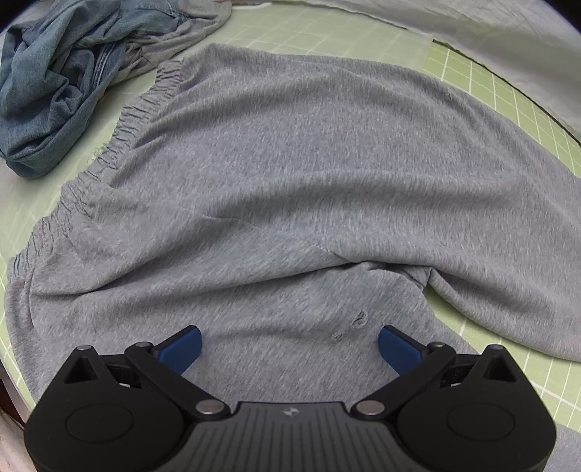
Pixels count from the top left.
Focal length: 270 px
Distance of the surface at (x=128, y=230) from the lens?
173 mm

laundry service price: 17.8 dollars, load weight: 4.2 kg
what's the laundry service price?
17.8 dollars

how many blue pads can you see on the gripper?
there are two blue pads, one on each side.

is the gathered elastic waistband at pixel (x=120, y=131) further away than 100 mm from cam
Yes

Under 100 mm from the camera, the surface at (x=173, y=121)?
No

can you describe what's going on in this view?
a large piece of grey clothing is spread out on a pale green mat with grid lines, with some folds and a gathered edge on the left. a bunched-up blue denim-like item sits in the top left corner. the black gripper with its blue pads reaches in from the bottom.

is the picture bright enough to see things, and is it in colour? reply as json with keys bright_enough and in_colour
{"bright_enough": true, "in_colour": true}

